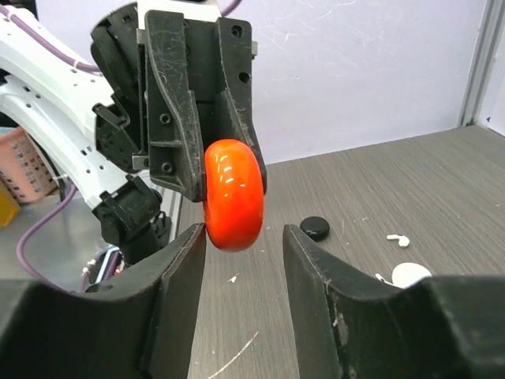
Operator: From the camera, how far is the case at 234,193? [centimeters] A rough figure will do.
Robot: 12 centimeters.
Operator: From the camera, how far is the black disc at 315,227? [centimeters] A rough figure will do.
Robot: 50 centimeters.
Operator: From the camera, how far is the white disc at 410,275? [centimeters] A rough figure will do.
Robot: 41 centimeters.
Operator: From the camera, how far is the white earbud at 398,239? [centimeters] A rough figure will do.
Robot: 48 centimeters.
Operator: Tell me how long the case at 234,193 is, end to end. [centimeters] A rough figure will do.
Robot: 5 centimeters.
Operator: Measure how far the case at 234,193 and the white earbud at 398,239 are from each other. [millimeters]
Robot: 438 millimeters.
